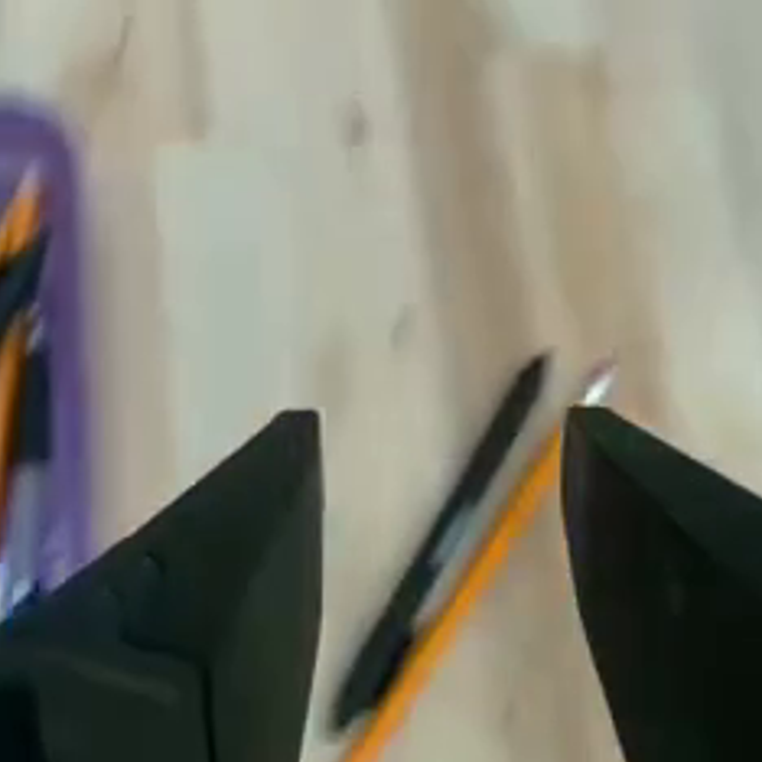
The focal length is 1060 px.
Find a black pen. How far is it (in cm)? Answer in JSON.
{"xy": [385, 649], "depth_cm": 33.6}
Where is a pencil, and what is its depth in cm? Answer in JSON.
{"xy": [535, 480], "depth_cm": 36.2}
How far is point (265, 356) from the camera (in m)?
0.363
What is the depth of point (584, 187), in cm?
39.9
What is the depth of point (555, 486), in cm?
36.5
